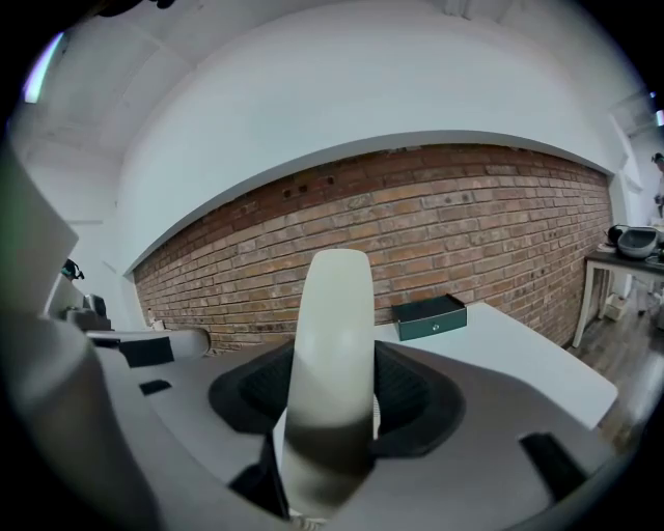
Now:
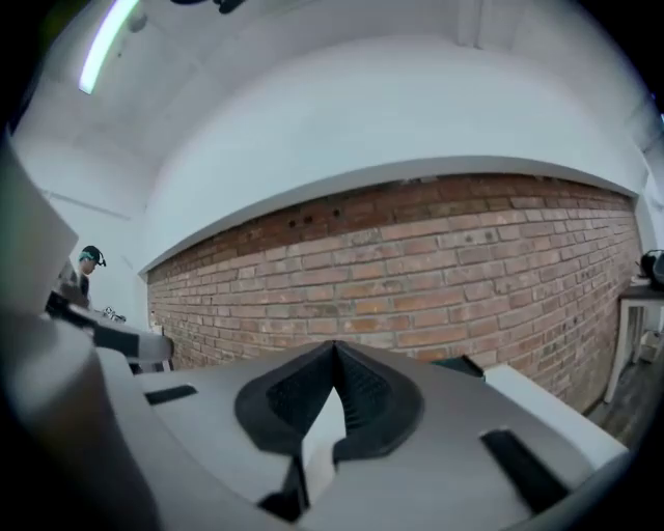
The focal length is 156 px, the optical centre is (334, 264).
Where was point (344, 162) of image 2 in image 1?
[339, 133]
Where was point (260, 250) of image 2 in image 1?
[258, 222]
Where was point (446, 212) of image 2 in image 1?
[429, 177]
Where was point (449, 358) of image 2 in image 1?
[436, 296]
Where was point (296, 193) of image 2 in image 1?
[292, 164]
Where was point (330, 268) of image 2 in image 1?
[330, 231]
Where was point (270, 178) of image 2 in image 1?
[263, 151]
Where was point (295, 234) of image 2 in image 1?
[292, 204]
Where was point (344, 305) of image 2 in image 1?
hidden
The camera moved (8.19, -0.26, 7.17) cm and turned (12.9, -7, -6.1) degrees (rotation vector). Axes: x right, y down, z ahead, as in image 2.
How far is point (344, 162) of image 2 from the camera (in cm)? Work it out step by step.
Same point in image 1: (339, 133)
Lens distortion: too large to triangulate
Estimated depth ≈ 43.6 cm
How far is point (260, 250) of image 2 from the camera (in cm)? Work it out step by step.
Same point in image 1: (258, 222)
Lens distortion: small
Corrected for the turn = (258, 222) rotated by (-12.9, 7, 6.1) degrees = (285, 253)
Shift in x = 285 - 260 = 25 px
Pixels from centre = 285 - 334 = -49 px
Depth = (focal length × move right - pixels from centre × move ahead) / shift = (156 × 8.19 - (-49) × 7.17) / 25 = (1277.64 - (-351.33)) / 25 = 1628.97 / 25 = 65.2 cm
